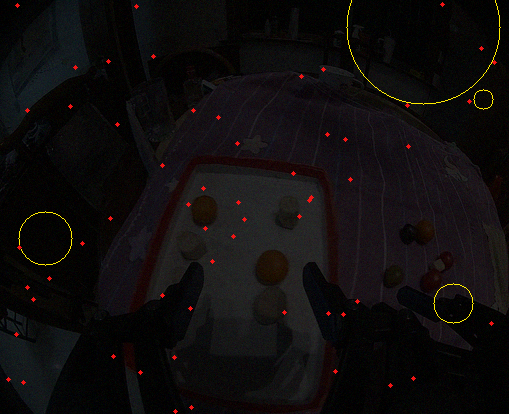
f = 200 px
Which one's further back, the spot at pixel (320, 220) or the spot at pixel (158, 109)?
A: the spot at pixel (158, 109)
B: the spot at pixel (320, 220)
A
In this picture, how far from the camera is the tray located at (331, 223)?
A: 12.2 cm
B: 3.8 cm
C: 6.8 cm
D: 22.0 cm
D
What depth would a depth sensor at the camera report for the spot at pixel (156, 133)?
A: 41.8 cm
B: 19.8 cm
A
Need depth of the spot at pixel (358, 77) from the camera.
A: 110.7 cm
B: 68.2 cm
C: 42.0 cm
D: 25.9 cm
A
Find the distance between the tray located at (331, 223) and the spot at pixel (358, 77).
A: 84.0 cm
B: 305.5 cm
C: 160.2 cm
C
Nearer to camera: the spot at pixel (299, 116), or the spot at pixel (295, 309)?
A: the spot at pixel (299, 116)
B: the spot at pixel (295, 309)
B
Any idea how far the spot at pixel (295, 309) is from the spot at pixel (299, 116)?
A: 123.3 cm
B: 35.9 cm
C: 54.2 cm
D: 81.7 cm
B
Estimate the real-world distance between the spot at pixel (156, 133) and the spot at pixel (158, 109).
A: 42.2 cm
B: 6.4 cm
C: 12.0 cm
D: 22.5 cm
B
